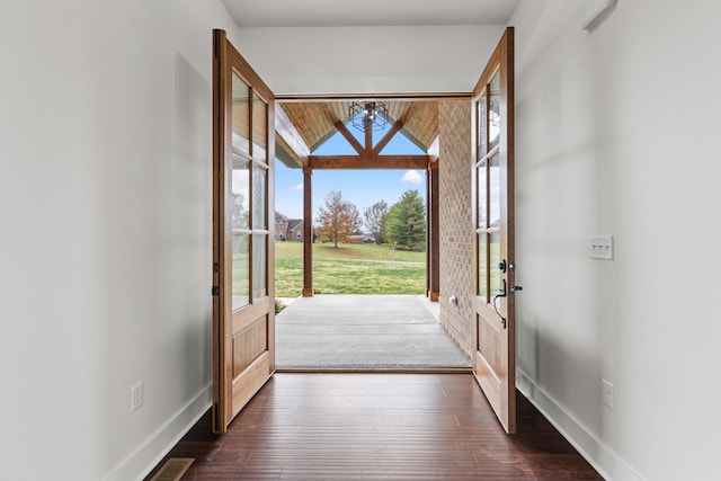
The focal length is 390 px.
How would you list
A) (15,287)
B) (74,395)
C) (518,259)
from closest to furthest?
(15,287), (74,395), (518,259)

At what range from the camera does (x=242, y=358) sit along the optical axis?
2.49 metres

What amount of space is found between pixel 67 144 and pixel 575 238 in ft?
7.54

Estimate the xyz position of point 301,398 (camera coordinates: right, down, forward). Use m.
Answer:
(-0.41, 1.09, 2.66)

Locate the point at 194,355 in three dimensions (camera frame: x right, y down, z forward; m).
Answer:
(-1.01, 0.70, 2.33)

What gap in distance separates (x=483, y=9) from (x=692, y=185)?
2.09m

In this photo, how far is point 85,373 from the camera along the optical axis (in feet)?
4.75

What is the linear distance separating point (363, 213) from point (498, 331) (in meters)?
7.73

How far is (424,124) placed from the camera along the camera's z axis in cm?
696

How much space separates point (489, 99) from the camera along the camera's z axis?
2.61 metres

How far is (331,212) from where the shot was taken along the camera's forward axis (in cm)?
984

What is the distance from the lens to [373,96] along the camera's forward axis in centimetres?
321

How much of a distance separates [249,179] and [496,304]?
71.8 inches

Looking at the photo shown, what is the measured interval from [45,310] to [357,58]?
2.57 m

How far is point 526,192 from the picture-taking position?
265 cm

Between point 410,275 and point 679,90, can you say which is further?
point 410,275

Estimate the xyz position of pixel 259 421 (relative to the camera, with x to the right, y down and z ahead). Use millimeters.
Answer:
(-607, 1091, 2316)

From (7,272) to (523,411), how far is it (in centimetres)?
267

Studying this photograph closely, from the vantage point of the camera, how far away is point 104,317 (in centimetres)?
154

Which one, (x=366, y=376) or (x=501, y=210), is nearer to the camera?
(x=501, y=210)

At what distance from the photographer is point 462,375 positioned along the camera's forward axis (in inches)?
122

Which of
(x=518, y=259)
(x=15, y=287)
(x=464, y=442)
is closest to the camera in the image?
(x=15, y=287)

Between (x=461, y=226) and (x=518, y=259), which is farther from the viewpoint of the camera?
(x=461, y=226)
